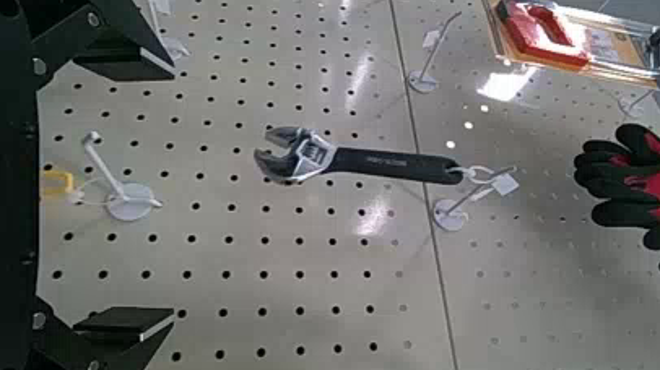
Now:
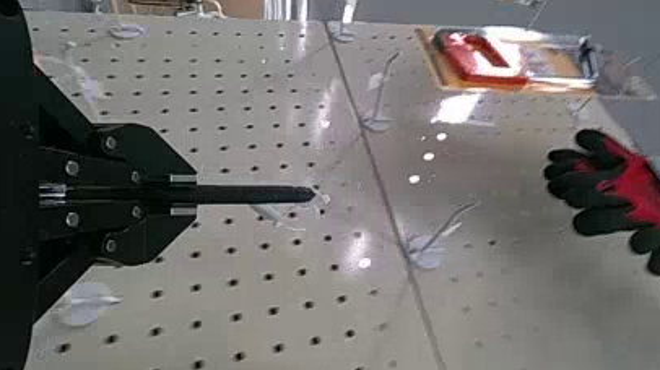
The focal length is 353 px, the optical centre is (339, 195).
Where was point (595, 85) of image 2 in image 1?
[658, 78]
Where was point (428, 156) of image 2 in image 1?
[468, 125]
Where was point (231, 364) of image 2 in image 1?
[256, 280]
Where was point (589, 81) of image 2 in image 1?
[652, 74]
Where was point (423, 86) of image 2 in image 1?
[473, 56]
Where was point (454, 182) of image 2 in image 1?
[489, 154]
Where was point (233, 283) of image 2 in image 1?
[266, 209]
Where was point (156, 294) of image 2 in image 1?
[195, 206]
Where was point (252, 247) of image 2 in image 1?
hidden
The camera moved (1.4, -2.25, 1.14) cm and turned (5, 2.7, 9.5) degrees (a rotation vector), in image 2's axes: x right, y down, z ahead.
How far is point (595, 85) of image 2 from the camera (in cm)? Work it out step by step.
Match in image 1: (658, 78)
Lens distortion: small
Without the rotation = (658, 78) rotated by (-5, -2.7, -9.5) degrees = (601, 69)
Shift in y = 69 - 85 = -16 px
Pixels from centre = 69 - 195 = -126 px
Depth = (focal length * move down - pixels from centre * move ahead) / shift = (353 * (-2.25) - (-126) * 1.14) / (-16) = (-794.25 - (-143.64)) / (-16) = -650.61 / (-16) = 40.7 cm
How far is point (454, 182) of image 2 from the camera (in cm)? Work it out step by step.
Match in image 1: (489, 154)
Lens distortion: small
Without the rotation = (489, 154) rotated by (-5, -2.7, -9.5) degrees = (463, 163)
Shift in y = 163 - 182 = -19 px
Pixels from centre = 163 - 195 = -32 px
Depth = (focal length * move down - pixels from centre * move ahead) / shift = (353 * (-2.25) - (-32) * 1.14) / (-19) = (-794.25 - (-36.48)) / (-19) = -757.77 / (-19) = 39.9 cm
